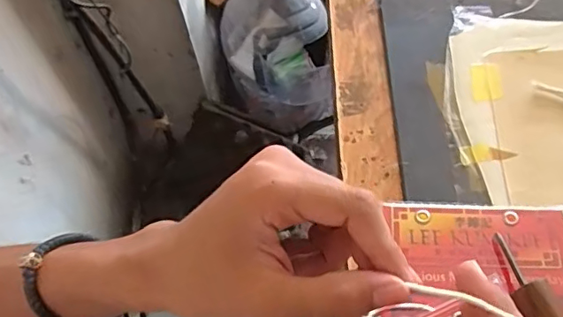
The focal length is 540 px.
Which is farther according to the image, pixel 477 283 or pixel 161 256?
pixel 161 256

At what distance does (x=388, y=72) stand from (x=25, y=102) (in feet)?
2.292

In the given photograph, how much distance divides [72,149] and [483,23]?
832mm

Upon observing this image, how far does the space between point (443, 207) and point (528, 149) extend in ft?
0.230

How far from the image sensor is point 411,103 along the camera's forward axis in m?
0.341

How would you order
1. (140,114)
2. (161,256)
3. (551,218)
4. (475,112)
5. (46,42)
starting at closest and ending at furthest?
1. (161,256)
2. (551,218)
3. (475,112)
4. (46,42)
5. (140,114)

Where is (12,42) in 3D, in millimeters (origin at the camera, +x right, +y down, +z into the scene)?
(-383, -165, 847)

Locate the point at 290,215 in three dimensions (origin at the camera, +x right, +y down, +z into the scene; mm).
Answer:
(4, 23, 216)

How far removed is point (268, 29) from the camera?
1170 millimetres

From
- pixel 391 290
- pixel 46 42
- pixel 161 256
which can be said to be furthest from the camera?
pixel 46 42

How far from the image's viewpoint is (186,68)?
3.735 feet

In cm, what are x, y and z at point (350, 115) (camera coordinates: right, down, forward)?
(4.4, -2.7, 34.2)

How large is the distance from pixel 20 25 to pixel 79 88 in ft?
0.679

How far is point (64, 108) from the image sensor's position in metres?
1.006

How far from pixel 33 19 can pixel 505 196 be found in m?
0.820

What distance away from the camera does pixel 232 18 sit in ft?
4.082

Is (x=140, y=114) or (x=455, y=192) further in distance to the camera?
(x=140, y=114)

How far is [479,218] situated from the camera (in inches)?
11.48

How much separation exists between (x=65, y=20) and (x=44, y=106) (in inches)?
6.79

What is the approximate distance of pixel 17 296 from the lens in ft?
1.090

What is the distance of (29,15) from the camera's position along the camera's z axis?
2.915 ft

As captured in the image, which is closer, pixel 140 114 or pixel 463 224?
pixel 463 224

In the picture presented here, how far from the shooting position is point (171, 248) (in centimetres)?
25.5
